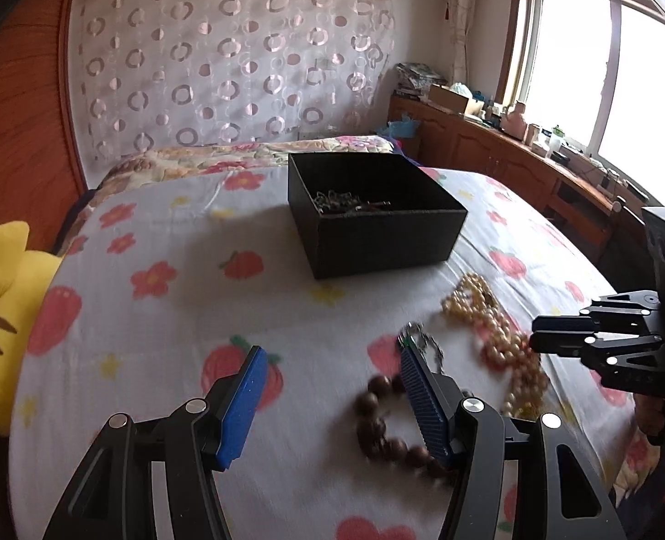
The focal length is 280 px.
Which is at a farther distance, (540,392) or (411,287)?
(411,287)

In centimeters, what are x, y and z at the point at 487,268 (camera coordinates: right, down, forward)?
(15.4, -0.2, 25.1)

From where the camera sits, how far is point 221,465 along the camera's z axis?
5.9 centimetres

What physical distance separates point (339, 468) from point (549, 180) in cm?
147.5

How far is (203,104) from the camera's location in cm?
154.4

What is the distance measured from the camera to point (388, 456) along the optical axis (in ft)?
0.376

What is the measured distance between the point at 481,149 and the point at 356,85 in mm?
1070

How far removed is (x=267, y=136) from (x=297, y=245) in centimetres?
196.9

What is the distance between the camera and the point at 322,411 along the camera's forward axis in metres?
0.140

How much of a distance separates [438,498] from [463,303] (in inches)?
5.48

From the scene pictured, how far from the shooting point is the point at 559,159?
1.107 m

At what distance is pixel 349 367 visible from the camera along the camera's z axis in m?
0.162

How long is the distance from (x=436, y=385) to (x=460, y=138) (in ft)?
5.958

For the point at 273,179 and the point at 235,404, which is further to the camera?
the point at 273,179

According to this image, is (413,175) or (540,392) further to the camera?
(413,175)

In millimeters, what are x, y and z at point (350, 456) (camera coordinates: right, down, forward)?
(9, 95, 122)

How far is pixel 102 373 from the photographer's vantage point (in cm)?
13.0

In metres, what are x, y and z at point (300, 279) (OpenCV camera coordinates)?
(-0.024, 0.007, 0.214)

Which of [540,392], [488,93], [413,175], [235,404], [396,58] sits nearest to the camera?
[235,404]

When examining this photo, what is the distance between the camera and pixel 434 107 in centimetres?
161.1

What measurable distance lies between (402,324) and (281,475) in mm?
126

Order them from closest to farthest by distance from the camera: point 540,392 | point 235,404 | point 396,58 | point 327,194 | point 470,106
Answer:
point 235,404
point 540,392
point 327,194
point 470,106
point 396,58

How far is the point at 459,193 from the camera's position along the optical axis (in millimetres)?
381
